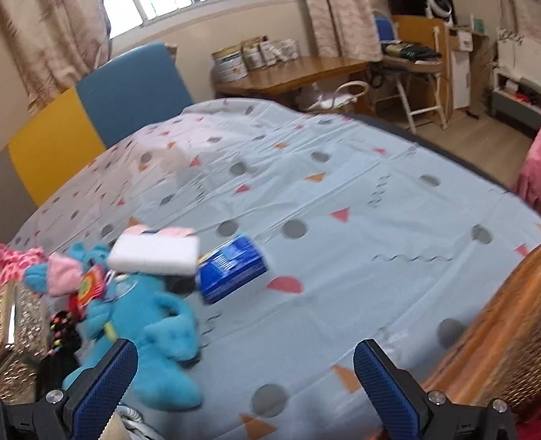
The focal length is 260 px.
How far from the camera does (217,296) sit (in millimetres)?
256

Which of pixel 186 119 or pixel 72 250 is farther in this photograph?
pixel 186 119

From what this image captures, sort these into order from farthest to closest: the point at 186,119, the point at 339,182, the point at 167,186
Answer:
the point at 186,119, the point at 167,186, the point at 339,182

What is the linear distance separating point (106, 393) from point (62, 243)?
22.72 inches

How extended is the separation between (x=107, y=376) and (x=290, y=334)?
16.9 centimetres

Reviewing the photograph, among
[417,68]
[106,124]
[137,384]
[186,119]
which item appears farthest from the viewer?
[417,68]

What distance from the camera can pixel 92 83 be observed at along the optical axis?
0.721 meters

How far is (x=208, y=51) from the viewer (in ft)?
3.502

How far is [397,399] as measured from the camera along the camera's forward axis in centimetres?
6.4

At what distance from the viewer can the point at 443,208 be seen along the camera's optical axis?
10.88 inches

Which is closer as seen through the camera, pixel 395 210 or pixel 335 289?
pixel 335 289

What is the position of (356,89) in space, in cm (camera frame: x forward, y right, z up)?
(96.0, 36.1, 54.9)

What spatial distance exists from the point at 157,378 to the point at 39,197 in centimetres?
100.5

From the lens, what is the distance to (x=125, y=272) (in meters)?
0.238

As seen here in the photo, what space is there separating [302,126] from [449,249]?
37.5 cm

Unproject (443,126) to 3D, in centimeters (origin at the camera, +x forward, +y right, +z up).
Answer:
(141.2, 115.4, 66.8)

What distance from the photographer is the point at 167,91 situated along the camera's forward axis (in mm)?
845

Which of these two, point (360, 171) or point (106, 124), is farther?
point (106, 124)

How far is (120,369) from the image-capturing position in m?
0.078

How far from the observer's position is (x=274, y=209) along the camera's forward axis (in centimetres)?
34.7

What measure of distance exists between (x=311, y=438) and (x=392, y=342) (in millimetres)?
99

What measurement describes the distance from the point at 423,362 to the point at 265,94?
0.823 metres

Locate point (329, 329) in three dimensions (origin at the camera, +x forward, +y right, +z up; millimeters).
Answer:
(207, 52, -91)
